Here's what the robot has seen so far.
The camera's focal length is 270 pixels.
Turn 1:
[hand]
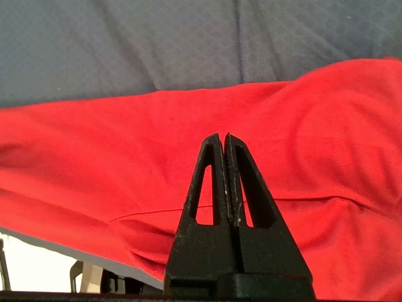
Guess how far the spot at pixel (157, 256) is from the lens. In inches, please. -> 8.1 in
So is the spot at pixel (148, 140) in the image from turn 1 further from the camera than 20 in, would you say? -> No
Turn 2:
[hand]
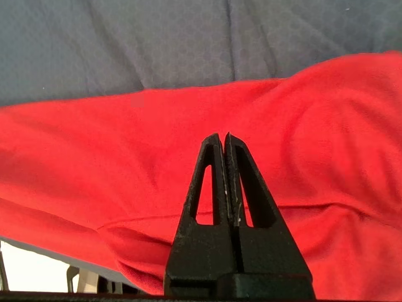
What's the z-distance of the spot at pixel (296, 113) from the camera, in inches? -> 6.5 in
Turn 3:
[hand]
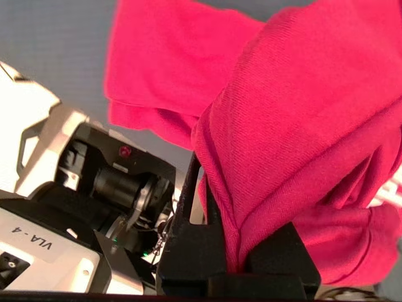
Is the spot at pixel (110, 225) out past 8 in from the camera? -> Yes
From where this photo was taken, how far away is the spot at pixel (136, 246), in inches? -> 30.2 in
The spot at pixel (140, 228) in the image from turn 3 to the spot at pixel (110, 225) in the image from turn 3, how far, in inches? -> 11.5 in
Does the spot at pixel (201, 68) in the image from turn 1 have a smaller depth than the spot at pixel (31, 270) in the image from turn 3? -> Yes
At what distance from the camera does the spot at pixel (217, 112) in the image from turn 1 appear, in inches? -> 8.2 in
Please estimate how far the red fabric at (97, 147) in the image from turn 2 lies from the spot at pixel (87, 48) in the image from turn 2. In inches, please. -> 3.3 in
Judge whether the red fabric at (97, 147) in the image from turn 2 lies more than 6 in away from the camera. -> Yes
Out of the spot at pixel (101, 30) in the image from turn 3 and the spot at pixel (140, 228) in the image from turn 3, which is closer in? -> The spot at pixel (101, 30) in the image from turn 3
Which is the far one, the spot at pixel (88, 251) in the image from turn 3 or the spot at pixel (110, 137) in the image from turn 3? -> The spot at pixel (110, 137) in the image from turn 3
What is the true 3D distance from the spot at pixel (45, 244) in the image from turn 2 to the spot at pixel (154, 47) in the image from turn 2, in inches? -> 8.4 in
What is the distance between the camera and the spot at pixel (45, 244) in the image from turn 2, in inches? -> 10.2 in
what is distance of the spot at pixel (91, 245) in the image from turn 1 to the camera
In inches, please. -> 10.1 in
